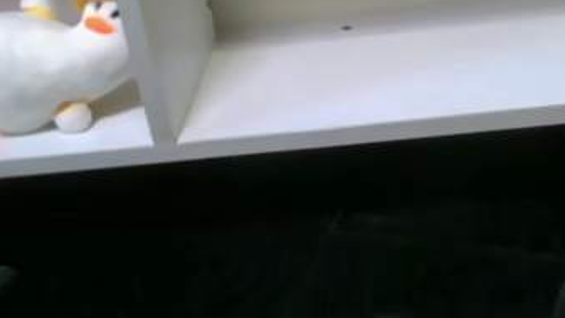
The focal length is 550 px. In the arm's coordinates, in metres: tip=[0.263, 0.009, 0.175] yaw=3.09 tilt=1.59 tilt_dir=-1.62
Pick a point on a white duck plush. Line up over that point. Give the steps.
White duck plush: at (41, 66)
Going straight down, the gripper lands: below the image
Offset right in the image ≈ -0.159 m
Offset up in the image ≈ 0.227 m
Image right, in the arm's axes = (cos(yaw), sin(yaw)) = (cos(3.09), sin(3.09)) = (-0.999, 0.052)
Image up, in the arm's axes = (-sin(yaw), cos(yaw)) = (-0.052, -0.999)
Move = offset right · image right + offset up · image up = -0.159 · (-0.999, 0.052) + 0.227 · (-0.052, -0.999) = (0.147, -0.235) m
Target = tip + move = (0.263, 0.009) + (0.147, -0.235) = (0.410, -0.226) m
Distance to move = √(0.147² + (-0.235)²) = 0.277 m
Lined up before moving (within 0.02 m)? 0.277 ≥ 0.02, so no
